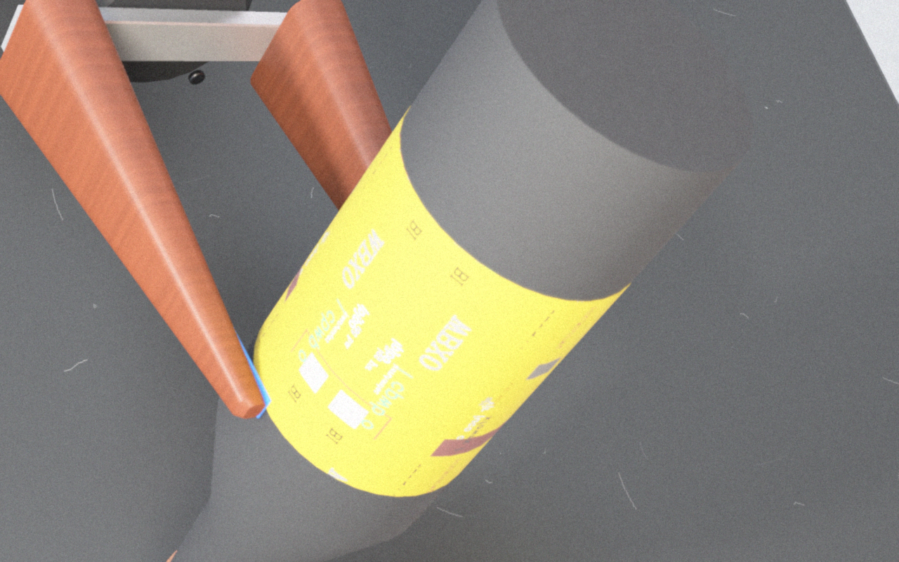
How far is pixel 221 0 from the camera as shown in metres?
0.424

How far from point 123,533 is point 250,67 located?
0.596 feet

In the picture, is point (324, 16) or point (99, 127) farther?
point (324, 16)

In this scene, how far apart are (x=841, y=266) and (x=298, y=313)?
0.261 m

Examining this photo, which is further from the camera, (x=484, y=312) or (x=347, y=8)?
(x=347, y=8)

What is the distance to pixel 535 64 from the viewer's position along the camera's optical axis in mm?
280

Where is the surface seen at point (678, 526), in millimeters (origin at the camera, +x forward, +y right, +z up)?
(495, 75, -80)

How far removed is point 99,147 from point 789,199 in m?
0.275

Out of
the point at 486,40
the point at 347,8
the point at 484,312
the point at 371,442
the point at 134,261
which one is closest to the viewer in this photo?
the point at 486,40

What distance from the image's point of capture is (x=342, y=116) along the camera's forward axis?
419 millimetres

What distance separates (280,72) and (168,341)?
0.125m

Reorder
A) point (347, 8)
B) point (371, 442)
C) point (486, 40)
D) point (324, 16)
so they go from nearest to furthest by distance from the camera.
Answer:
point (486, 40) → point (371, 442) → point (324, 16) → point (347, 8)

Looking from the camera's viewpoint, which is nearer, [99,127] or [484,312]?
[484,312]

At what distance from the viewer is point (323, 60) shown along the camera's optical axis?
16.71 inches

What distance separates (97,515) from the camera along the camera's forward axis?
19.44 inches

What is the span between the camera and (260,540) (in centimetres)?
37.9

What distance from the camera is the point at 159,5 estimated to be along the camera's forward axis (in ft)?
1.357

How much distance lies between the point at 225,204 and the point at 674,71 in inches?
10.65

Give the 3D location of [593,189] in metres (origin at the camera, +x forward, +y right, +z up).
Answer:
(0.284, 0.027, 0.017)

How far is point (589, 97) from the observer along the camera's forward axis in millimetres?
282

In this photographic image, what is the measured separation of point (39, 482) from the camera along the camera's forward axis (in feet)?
1.635

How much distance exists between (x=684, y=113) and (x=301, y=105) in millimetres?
162

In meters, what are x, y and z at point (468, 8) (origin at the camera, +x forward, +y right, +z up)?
(0.582, 0.007, 0.104)
